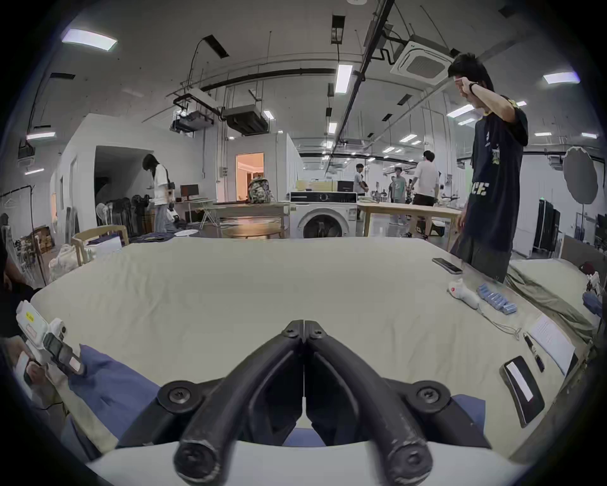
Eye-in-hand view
Pixel x=168, y=267 further away than pixel x=307, y=319? Answer: yes
Pixel x=184, y=268 to pixel x=153, y=205, how far? Answer: 479.6 centimeters
Is pixel x=359, y=313 or is pixel x=174, y=211 the farther one from the camera? Answer: pixel x=174, y=211
Pixel x=360, y=132 nearer to the lens than pixel x=184, y=268? Answer: no
